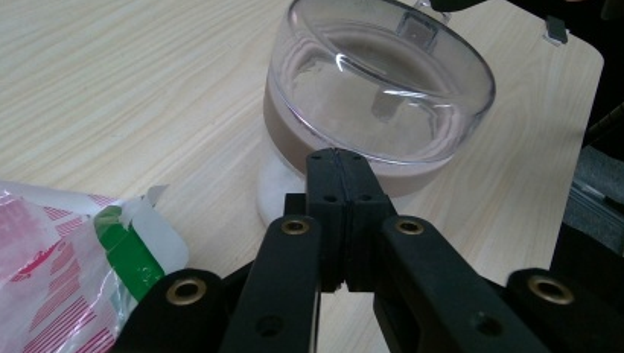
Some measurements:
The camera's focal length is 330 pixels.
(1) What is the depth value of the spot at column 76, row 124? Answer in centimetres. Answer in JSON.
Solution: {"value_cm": 20.1}
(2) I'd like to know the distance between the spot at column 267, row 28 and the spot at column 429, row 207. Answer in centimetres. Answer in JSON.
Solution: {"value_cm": 20.0}
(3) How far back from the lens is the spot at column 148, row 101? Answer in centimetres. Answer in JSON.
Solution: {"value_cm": 22.0}
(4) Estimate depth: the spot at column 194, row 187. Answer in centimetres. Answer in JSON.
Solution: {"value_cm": 19.4}
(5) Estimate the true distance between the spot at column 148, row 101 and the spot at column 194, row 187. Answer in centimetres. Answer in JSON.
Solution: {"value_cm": 7.5}
